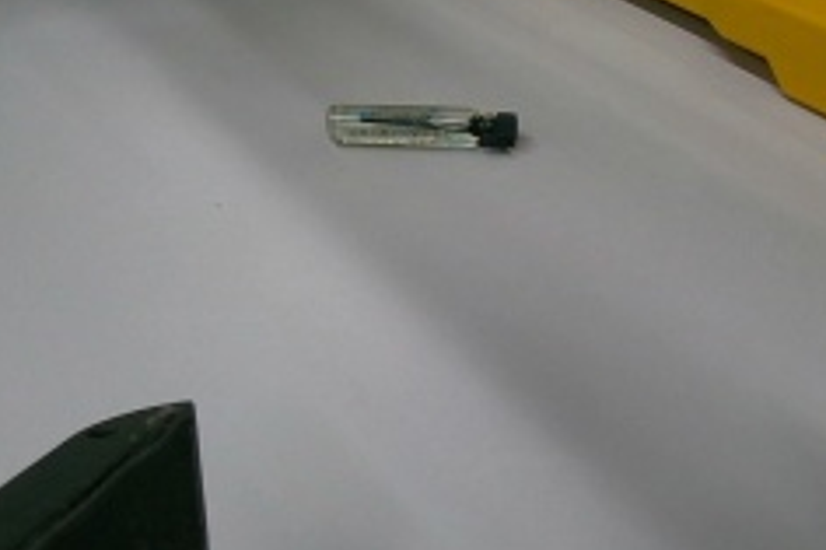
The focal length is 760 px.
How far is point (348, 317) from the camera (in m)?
0.175
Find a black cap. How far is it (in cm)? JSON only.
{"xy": [495, 127], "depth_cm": 20.2}
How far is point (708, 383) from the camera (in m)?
0.157
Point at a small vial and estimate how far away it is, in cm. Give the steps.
Position in the image: (428, 127)
Endpoints: (330, 127), (516, 127)
Apparent size = 516 - 330 = 186 px
Real size: about 5.2 cm
Depth = focal length * real size / apparent size = 760 * 5.2 / 186 = 21.2 cm
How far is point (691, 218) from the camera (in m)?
0.186
